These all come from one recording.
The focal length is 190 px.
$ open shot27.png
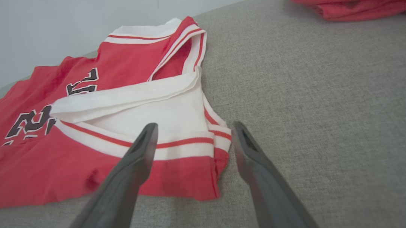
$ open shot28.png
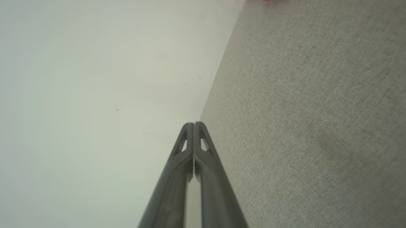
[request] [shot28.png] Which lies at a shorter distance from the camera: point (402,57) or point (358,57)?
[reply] Looks like point (402,57).
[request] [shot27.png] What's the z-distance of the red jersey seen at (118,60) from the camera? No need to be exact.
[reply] I'd say 10 inches.
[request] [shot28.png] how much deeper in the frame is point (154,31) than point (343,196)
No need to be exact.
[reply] Roughly 16 inches.
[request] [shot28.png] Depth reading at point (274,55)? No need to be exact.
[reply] Point (274,55) sits about 10 inches away.
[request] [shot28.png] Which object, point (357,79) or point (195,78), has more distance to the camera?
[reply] Farther: point (195,78)
